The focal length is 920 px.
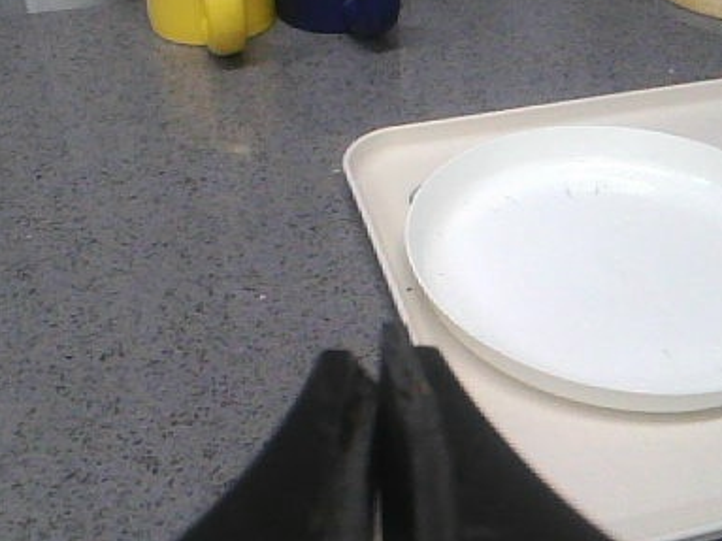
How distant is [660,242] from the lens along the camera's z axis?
42.1 cm

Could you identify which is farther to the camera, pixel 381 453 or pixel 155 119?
pixel 155 119

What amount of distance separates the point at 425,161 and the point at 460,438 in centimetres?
39.6

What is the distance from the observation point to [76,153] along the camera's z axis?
0.51 m

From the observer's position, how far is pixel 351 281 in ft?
1.35

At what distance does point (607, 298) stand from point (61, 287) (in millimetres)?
239

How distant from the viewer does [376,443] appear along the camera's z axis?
112 millimetres

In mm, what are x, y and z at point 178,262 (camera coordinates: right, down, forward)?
(-84, -4, 427)

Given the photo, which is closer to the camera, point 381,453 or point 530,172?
point 381,453

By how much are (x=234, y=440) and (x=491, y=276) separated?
134mm

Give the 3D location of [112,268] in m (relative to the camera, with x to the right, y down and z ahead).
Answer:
(-0.113, -0.001, 0.425)

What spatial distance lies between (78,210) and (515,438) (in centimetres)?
24.8

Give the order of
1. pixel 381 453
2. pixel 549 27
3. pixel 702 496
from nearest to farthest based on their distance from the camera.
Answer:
pixel 381 453, pixel 702 496, pixel 549 27

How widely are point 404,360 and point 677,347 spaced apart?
0.926ft

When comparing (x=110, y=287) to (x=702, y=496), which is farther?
(x=110, y=287)

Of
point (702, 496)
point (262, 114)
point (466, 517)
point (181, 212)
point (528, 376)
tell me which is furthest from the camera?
point (262, 114)

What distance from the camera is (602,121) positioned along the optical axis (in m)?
0.51

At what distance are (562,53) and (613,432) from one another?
0.31m

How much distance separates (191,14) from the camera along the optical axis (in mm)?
588

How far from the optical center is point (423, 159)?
19.07 inches

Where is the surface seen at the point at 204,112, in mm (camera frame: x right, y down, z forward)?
(-91, -92, 535)

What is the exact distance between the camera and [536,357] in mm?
368

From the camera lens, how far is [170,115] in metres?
0.54
